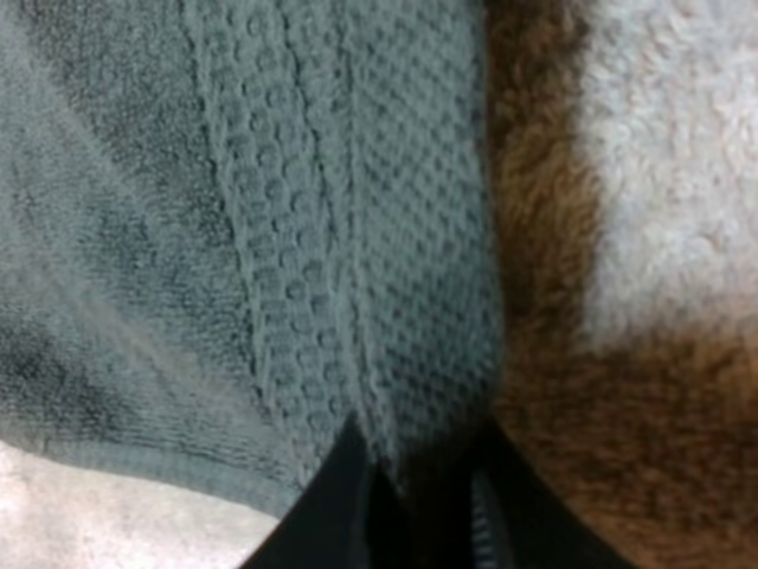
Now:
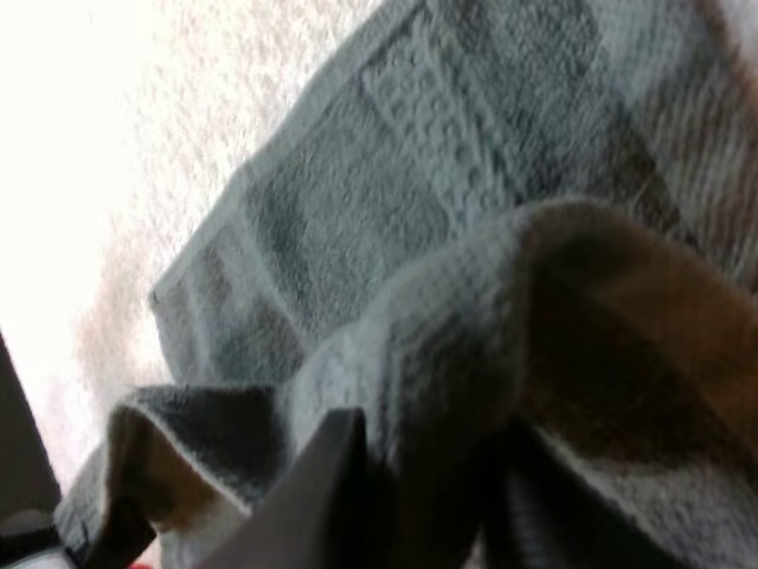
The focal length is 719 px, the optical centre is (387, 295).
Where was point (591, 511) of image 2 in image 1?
on the gripper
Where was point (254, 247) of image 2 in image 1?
out of view
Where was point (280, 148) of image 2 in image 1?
out of view
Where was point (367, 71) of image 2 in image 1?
out of view
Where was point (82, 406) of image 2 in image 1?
out of view
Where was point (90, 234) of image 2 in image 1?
out of view
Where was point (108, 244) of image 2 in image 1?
out of view
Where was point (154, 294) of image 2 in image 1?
out of view
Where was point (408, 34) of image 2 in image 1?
out of view
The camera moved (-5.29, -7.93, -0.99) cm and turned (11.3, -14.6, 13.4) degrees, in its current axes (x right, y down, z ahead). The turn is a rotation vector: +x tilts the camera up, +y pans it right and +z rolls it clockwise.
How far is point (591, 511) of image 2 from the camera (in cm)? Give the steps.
Same point in image 1: it moves with the camera, so can't triangulate
Depth ≈ 7.9 cm
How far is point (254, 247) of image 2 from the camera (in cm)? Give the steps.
Same point in image 1: out of view, so can't triangulate
Depth ≈ 29.4 cm
